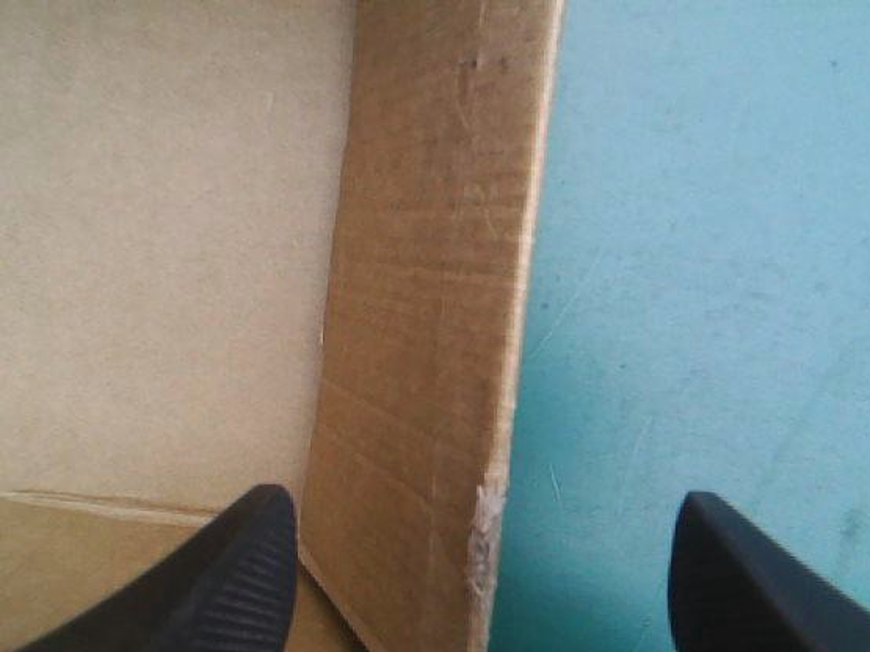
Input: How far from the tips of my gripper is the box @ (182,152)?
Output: about 177 millimetres
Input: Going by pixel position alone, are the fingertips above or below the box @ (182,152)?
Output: below
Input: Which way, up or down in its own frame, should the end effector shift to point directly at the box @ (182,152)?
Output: up
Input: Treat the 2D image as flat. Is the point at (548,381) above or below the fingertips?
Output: above
